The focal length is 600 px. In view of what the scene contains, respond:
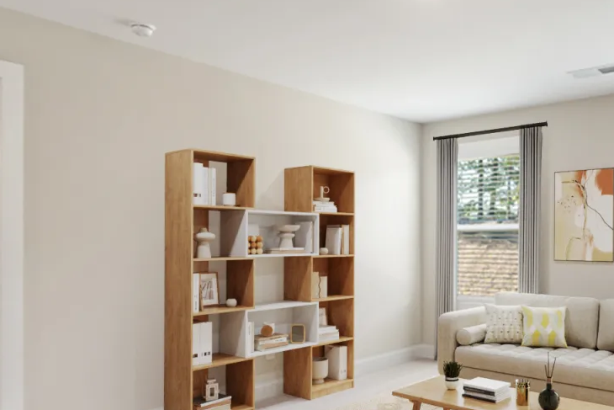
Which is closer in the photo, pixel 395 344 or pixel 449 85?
pixel 449 85

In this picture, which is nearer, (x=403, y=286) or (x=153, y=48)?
(x=153, y=48)

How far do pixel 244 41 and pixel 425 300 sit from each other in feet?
11.8

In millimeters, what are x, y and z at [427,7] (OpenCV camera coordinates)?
(707, -1116, 3474)

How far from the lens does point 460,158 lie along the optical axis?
6.47 meters

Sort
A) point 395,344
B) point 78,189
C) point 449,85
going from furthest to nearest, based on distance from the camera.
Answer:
point 395,344 → point 449,85 → point 78,189

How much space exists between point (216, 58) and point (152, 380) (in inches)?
92.7

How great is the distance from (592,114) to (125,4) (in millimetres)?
3928

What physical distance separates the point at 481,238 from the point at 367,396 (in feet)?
7.39

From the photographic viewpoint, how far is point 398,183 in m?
6.41

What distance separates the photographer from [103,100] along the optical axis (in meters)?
4.26

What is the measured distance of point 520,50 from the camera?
13.5 ft

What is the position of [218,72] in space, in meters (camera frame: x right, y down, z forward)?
(-0.64, -0.99, 4.91)

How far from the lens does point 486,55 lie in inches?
167

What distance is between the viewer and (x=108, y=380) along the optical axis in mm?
4174

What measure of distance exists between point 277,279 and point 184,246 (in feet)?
3.77

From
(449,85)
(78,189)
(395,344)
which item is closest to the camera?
(78,189)

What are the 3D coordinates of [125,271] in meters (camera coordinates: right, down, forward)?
(-1.19, 0.47, 4.33)

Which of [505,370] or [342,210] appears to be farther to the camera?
[342,210]

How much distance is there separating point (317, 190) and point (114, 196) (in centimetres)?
188

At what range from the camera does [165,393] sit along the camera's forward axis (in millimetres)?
4437

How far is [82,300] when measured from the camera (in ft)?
13.4

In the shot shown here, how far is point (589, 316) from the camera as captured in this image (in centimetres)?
476
